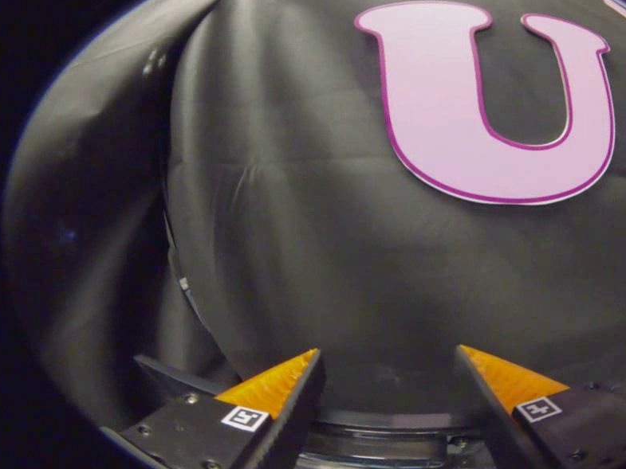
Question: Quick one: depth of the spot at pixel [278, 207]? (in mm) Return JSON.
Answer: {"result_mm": 279}

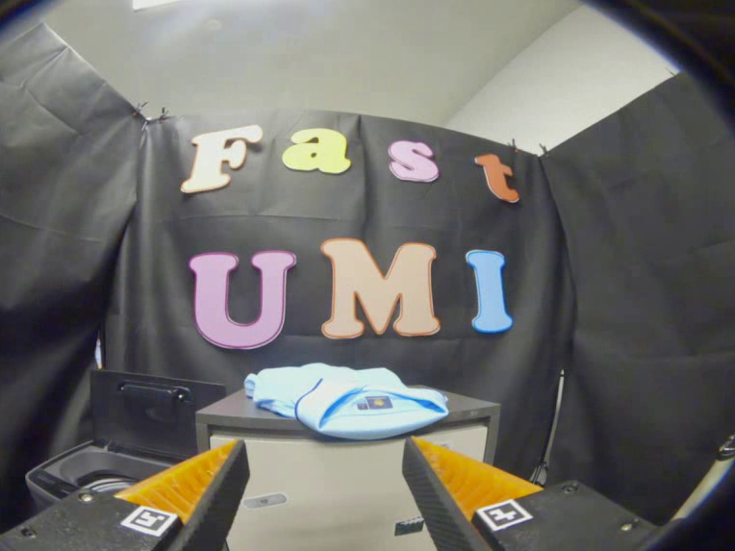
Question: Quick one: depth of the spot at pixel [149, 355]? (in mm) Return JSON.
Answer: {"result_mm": 682}

